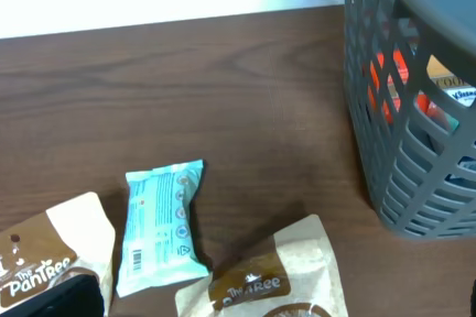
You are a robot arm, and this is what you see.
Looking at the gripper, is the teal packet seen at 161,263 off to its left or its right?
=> left
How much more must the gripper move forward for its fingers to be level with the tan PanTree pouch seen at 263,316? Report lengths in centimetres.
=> around 13.3 centimetres
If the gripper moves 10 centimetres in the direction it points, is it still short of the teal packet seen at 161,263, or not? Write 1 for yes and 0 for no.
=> 1
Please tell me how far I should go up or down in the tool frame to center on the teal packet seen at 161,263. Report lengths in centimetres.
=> down: 14.8 centimetres
